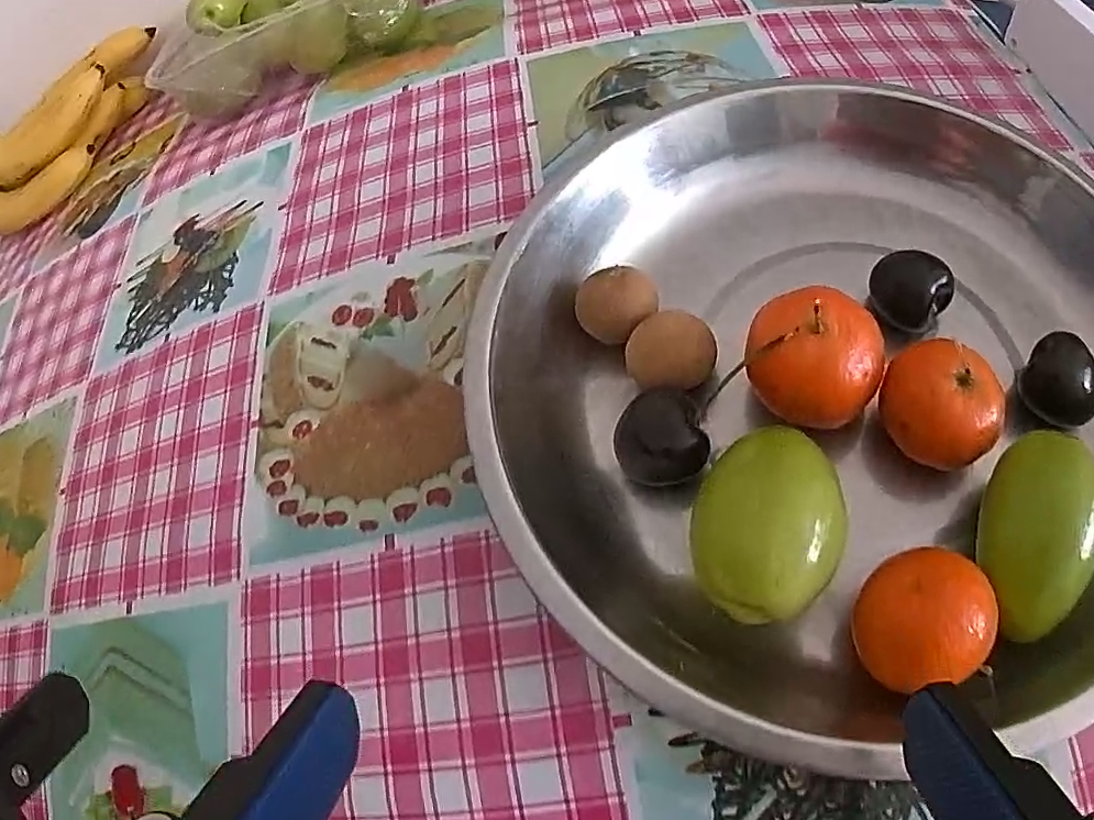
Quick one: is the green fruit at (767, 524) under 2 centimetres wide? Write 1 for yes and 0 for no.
0
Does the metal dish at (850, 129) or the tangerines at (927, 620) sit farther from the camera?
The metal dish.
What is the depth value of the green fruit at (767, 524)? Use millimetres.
About 156 millimetres from the camera.
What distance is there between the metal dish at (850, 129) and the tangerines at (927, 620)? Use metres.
Just about 0.187 metres.
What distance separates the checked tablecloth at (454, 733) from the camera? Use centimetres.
The camera is 18.0 centimetres from the checked tablecloth at (454, 733).
